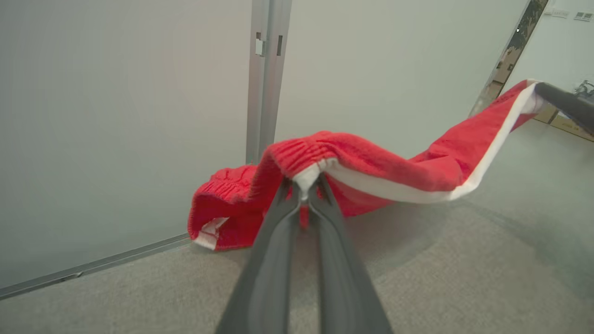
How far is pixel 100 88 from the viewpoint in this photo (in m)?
0.31

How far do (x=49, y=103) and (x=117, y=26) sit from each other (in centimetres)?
13.5

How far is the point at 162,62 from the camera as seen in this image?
0.34 m

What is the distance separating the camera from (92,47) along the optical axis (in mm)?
278

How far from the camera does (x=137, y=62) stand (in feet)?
1.04

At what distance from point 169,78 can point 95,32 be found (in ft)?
0.34

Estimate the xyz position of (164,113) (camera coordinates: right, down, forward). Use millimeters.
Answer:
(-222, -80, 376)

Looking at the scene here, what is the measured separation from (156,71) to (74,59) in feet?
0.32

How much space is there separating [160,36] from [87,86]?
120 millimetres

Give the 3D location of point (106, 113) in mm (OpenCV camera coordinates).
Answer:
(-284, -71, 328)

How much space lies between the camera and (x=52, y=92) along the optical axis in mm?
275

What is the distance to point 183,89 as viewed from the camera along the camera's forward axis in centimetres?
37.3

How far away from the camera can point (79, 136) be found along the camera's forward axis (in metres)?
0.32

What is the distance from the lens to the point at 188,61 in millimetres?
355

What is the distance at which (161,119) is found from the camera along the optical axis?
377 millimetres

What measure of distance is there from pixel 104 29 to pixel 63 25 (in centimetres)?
4.2

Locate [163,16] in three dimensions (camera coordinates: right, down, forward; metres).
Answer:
(-0.186, -0.203, 0.306)

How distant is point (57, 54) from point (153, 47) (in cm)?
11.2
